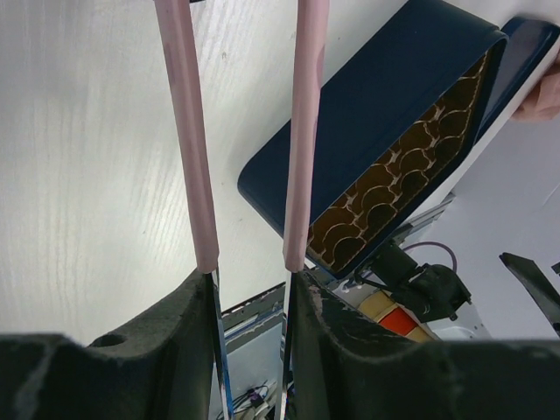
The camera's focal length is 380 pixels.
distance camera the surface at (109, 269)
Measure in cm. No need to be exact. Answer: I'd estimate 22 centimetres.
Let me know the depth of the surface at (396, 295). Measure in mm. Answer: About 623 millimetres from the camera.
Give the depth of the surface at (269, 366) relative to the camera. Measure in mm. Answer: Depth: 736 millimetres.
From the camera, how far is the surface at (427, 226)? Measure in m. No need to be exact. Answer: Close to 0.88 metres.
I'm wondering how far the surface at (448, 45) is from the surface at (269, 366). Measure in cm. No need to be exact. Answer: About 66 centimetres apart.
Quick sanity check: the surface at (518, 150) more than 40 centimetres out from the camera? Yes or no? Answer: Yes.
